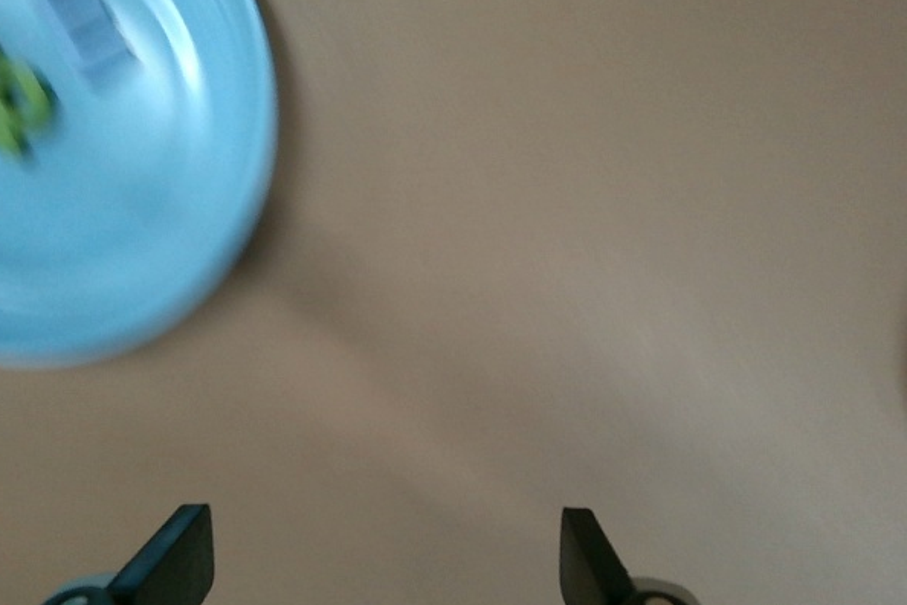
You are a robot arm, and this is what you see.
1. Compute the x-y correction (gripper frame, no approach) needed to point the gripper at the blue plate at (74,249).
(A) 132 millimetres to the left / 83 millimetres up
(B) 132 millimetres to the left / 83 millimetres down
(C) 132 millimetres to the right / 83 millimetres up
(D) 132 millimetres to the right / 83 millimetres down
(A) 132 millimetres to the left / 83 millimetres up
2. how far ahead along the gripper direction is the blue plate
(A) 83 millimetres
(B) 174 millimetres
(A) 83 millimetres
